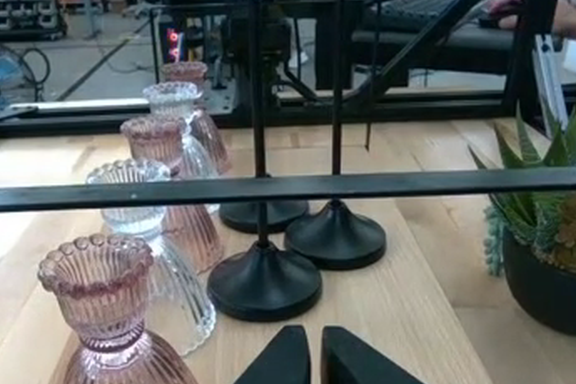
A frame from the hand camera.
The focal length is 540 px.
Q1. How far should I advance the hand so its fingertips are level with the black thin-stemmed holder at 339,239? Give it in cm.
A1. 31.1 centimetres along the approach axis.

Q2. Which way, and how far, should the hand shift sideways to be centered on the black thin-stemmed holder at 339,239? Give it in cm.
A2. About 4.8 centimetres right, I think.

